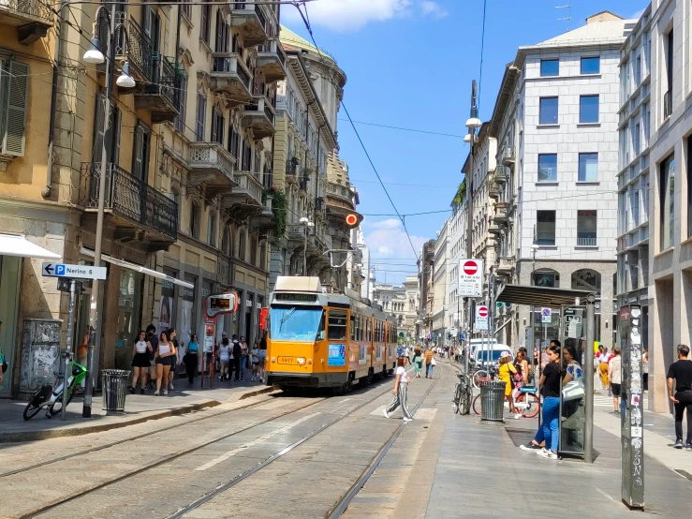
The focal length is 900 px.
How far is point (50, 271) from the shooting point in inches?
639

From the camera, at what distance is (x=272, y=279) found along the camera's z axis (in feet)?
174

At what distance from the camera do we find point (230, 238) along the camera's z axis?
40.6m

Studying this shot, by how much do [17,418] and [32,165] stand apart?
6.84m

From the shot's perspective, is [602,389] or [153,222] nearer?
[153,222]

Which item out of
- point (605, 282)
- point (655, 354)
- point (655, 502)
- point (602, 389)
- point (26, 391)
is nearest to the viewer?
point (655, 502)

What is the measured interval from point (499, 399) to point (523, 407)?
9.12 feet

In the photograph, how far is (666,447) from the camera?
52.7 feet

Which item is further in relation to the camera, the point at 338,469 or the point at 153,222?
the point at 153,222

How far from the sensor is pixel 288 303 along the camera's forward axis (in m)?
26.7

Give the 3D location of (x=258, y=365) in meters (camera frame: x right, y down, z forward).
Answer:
(-3.43, 4.19, 35.50)

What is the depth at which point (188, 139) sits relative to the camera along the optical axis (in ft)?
108

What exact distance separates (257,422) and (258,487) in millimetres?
8453

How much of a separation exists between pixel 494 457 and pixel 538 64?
44921 millimetres

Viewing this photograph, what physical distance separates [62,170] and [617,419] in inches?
577

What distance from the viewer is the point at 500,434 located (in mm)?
17516

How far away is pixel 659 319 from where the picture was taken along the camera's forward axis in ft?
81.5

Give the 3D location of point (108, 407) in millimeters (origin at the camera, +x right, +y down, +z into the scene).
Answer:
(-4754, 2966, 18000)

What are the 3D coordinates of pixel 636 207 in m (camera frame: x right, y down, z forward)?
(10.99, -1.97, 34.09)

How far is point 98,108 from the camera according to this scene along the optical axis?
907 inches

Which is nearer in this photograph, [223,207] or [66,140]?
[66,140]

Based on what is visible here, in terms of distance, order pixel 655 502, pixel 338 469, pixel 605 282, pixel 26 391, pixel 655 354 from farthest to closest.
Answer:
pixel 605 282 > pixel 655 354 > pixel 26 391 > pixel 338 469 > pixel 655 502

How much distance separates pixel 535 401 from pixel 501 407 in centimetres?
362
